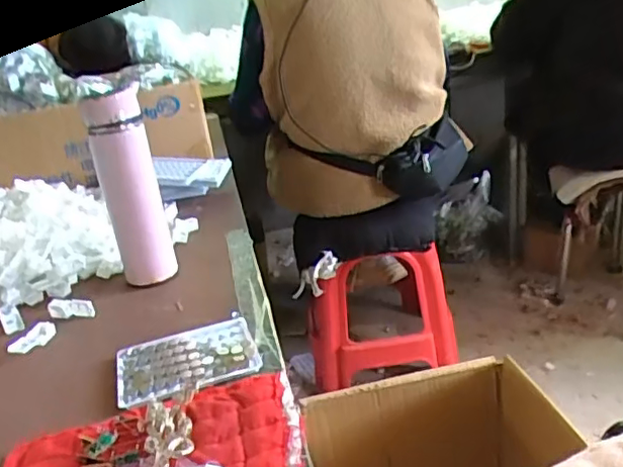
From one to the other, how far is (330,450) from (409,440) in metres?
0.123

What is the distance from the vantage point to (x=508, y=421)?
90.4cm

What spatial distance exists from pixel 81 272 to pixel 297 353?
108.7 cm

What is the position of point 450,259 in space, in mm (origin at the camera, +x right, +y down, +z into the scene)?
(485, 90, 2100)

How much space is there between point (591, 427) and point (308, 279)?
2.438 ft

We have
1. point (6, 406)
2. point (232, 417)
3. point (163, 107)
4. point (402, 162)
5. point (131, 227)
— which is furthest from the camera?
point (402, 162)

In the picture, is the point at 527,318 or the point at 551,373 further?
the point at 527,318

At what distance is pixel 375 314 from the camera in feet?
6.145

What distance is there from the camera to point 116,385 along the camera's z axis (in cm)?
55.4

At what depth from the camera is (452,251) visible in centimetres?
208.9

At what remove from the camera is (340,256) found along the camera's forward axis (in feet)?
4.449

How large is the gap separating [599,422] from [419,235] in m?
0.620

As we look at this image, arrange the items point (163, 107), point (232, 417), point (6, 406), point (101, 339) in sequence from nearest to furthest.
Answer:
point (232, 417)
point (6, 406)
point (101, 339)
point (163, 107)

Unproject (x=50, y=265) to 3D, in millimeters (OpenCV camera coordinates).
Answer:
(-338, 41, 777)

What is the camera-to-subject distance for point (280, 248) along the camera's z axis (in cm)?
255.9

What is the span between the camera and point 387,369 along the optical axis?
1.572 meters

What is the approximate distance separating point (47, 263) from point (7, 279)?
0.050m

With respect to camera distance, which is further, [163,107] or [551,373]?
[551,373]

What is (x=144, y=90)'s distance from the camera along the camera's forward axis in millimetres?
1097

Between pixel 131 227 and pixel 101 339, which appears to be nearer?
pixel 101 339

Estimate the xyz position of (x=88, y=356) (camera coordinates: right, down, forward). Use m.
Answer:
(-0.235, 0.130, 0.636)

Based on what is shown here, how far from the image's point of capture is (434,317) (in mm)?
1559

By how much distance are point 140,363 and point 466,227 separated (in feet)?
5.914
